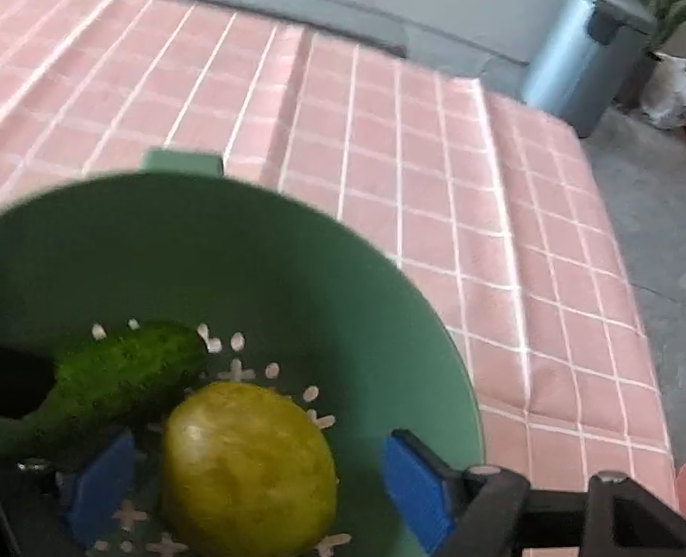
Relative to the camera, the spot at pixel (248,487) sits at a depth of 6.6 inches.
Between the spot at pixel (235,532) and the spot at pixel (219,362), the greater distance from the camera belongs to the spot at pixel (219,362).
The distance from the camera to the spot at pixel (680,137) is 70.2 inches.
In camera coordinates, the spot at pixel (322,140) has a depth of 15.5 inches.
